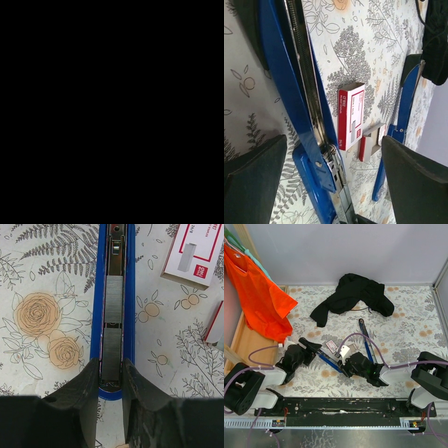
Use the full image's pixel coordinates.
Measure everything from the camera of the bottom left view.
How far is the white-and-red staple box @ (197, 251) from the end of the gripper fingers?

0.115 metres.

